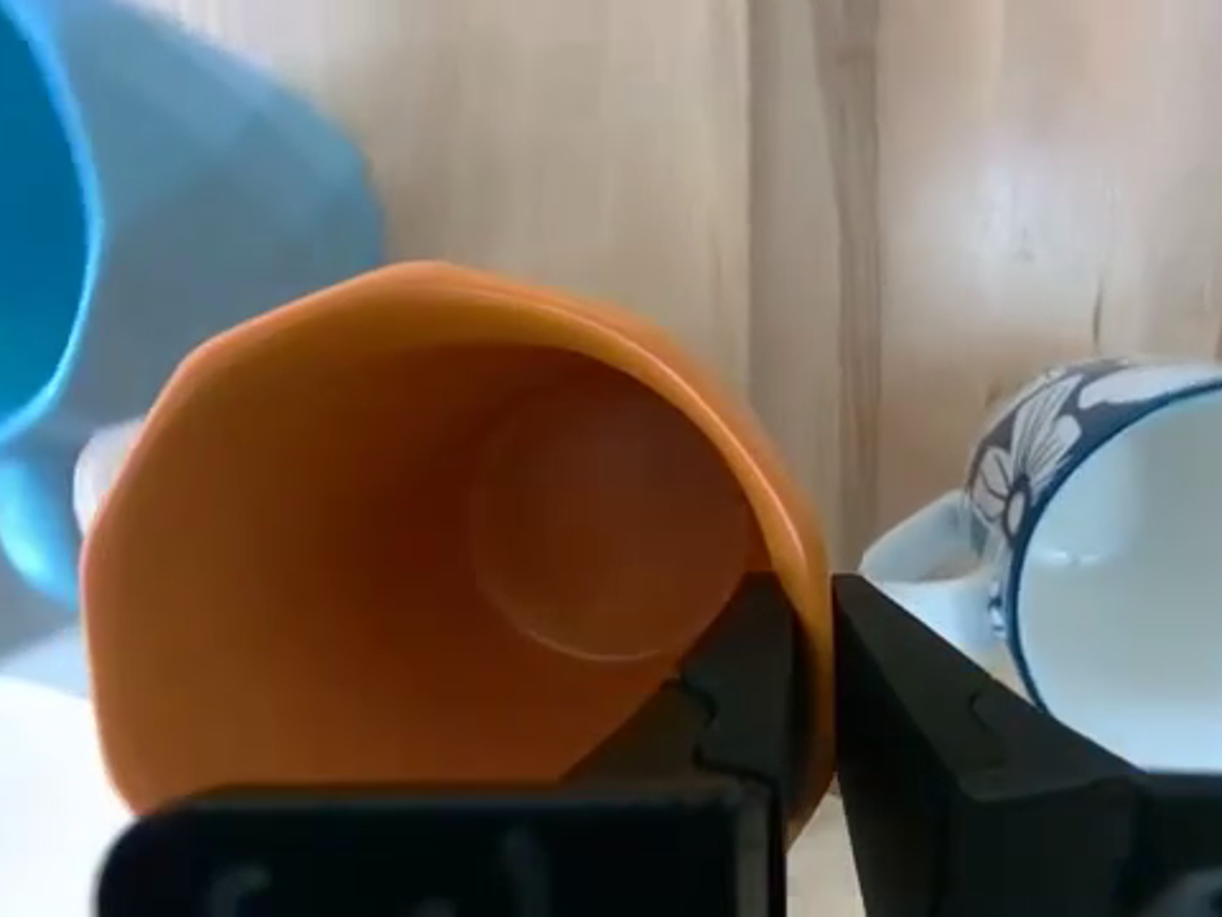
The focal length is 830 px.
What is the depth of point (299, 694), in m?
0.121
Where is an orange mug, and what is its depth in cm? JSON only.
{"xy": [451, 500], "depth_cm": 15.5}
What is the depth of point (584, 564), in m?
0.161
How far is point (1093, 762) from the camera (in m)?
0.060
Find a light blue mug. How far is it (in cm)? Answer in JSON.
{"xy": [141, 199], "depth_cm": 12.6}
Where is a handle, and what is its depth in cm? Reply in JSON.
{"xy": [927, 543], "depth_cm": 18.3}
